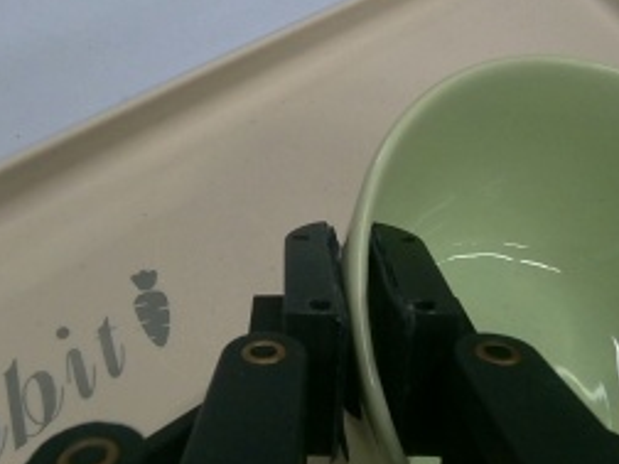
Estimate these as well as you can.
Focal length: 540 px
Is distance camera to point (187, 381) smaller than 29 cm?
yes
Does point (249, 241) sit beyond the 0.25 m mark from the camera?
no
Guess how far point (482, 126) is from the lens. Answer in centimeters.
10.9
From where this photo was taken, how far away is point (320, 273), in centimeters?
8.5
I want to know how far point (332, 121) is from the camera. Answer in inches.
6.9
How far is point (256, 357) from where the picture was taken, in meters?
0.069
